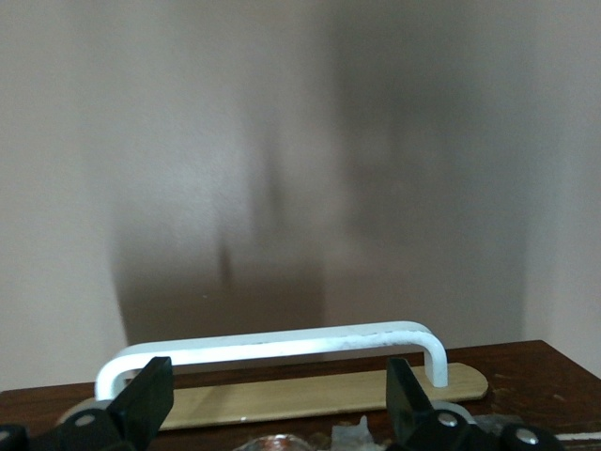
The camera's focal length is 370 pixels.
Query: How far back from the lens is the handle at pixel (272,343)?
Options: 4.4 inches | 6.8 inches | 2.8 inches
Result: 6.8 inches
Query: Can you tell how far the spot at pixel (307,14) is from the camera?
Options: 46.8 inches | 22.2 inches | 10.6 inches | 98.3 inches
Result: 10.6 inches
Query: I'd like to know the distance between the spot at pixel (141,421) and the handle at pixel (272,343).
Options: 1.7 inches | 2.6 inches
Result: 2.6 inches
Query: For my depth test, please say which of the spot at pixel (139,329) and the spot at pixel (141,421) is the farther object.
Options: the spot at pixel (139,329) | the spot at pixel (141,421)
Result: the spot at pixel (139,329)
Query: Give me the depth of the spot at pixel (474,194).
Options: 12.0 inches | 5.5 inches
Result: 12.0 inches
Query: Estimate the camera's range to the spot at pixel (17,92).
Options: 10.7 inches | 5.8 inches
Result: 10.7 inches
